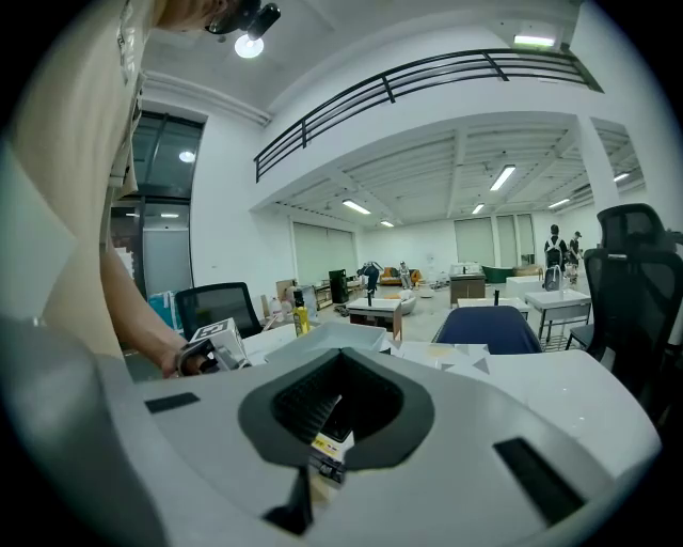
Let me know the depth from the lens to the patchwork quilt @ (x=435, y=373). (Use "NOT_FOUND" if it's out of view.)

NOT_FOUND

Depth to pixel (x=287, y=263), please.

Roughly 3.96 metres

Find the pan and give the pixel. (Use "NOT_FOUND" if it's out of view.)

NOT_FOUND

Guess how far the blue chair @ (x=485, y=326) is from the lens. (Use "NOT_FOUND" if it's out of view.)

Roughly 0.46 metres

